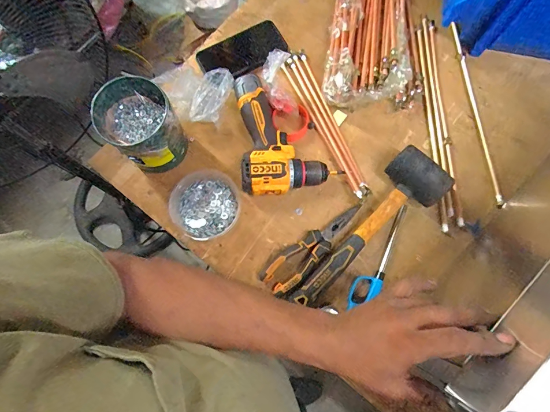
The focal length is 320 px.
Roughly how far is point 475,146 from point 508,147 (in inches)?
2.17

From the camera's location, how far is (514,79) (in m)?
0.614

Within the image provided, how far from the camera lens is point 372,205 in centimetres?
57.0

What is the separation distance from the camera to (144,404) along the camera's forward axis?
18.4 cm

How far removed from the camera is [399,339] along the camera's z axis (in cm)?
29.1

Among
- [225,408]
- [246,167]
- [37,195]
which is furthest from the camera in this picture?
[37,195]

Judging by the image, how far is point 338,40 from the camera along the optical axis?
1.986 ft

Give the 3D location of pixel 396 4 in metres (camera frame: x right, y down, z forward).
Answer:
(0.230, -0.382, 0.624)

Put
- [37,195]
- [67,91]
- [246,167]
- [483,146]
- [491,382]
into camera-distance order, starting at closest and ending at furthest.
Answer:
[491,382], [246,167], [483,146], [67,91], [37,195]

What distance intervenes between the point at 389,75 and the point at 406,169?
0.193m

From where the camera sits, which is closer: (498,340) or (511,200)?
(498,340)

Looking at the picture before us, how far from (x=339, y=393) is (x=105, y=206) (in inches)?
46.10

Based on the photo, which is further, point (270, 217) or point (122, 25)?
point (122, 25)

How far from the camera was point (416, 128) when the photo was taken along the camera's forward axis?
0.592 metres

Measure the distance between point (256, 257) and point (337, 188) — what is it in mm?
184

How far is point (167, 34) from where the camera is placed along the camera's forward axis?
1.585 m

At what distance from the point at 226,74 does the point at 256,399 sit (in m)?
0.493

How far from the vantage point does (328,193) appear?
1.863 feet

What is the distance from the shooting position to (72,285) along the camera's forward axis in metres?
0.241

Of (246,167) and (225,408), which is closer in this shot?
(225,408)

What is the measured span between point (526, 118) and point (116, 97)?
0.690 m

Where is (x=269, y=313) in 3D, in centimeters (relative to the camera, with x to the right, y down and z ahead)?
(-0.6, 10.7, 32.2)

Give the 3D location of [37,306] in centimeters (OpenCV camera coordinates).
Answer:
(-15.3, 6.5, 20.3)
